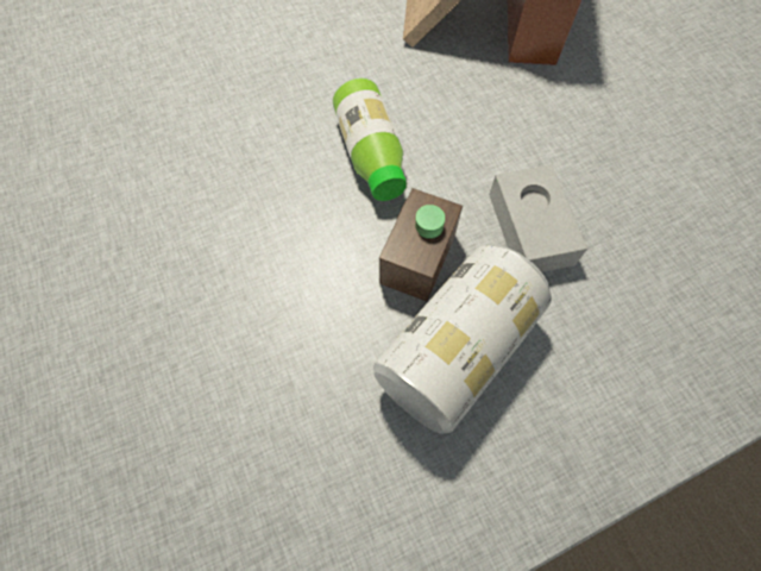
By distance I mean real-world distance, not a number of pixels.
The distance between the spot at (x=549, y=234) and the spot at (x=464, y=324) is 12.1 centimeters.
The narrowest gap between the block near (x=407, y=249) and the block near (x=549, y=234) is 3.9 centimeters.
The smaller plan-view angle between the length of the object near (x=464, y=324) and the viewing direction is 41 deg.
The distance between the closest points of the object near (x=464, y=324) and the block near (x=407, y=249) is 0.8 centimeters.
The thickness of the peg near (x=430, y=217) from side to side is 2.1 centimeters.
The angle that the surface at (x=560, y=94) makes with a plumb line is 90 deg.
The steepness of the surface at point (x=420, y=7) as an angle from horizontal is 53 deg.
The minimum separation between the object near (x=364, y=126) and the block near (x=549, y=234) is 7.1 centimeters.
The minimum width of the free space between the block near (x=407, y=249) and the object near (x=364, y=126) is 1.8 centimeters.
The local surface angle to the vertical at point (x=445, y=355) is 86 deg.
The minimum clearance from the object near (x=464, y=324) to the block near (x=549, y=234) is 1.9 centimeters.
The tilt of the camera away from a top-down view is 24 deg.
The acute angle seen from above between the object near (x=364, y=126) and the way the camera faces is 16 deg.
